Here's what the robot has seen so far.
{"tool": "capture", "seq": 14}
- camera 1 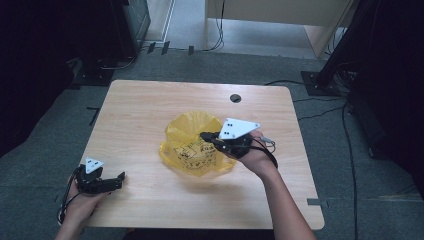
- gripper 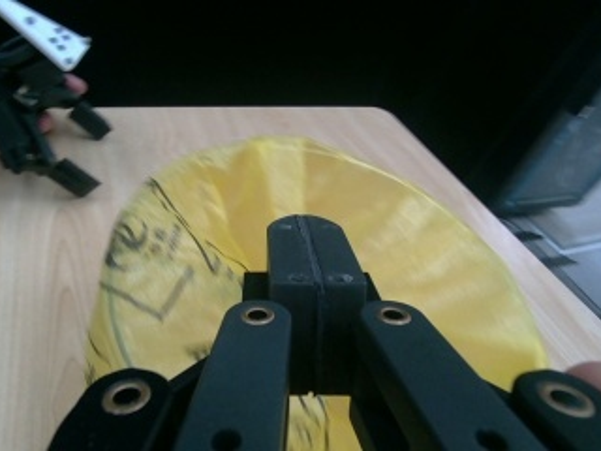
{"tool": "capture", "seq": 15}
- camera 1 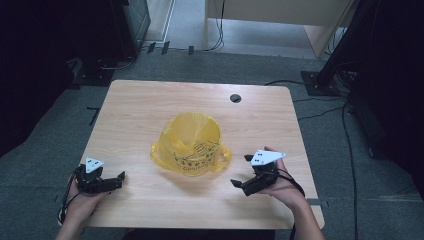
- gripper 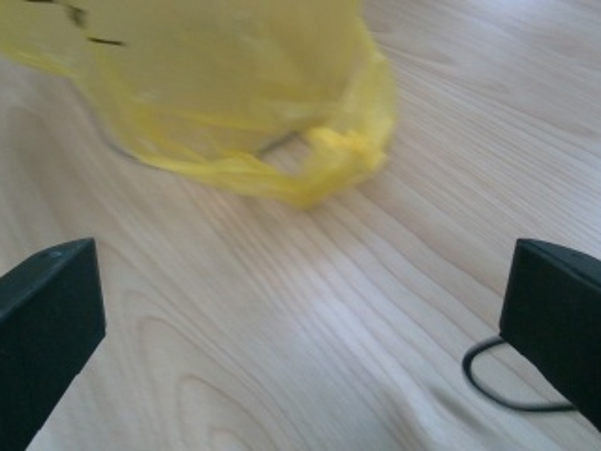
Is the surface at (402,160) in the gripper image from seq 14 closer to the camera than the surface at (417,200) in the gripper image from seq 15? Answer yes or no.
No
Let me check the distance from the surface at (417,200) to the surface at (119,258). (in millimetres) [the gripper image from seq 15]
Around 138mm
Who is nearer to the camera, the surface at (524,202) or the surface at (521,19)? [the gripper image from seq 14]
The surface at (521,19)
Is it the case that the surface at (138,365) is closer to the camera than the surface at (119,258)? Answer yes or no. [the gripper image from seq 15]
Yes
